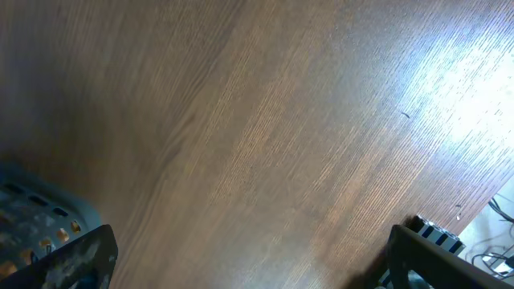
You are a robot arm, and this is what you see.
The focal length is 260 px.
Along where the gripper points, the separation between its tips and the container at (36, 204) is 20.3 cm.
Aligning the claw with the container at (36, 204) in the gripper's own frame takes 29.0 cm to the left and 14.3 cm down.
